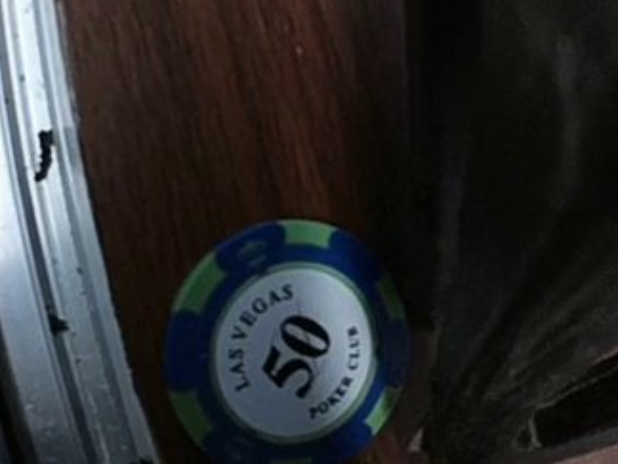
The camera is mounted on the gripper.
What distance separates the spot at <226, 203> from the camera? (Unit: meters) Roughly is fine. Approximately 0.09 meters.
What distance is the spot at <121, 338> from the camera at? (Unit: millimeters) Approximately 88 millimeters.
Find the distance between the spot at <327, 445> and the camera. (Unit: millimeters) I'd estimate 99 millimeters.
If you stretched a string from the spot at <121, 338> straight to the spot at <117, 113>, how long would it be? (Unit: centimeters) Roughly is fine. approx 3 centimeters
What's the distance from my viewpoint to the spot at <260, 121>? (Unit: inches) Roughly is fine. Around 4 inches.
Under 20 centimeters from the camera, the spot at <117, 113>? Yes.
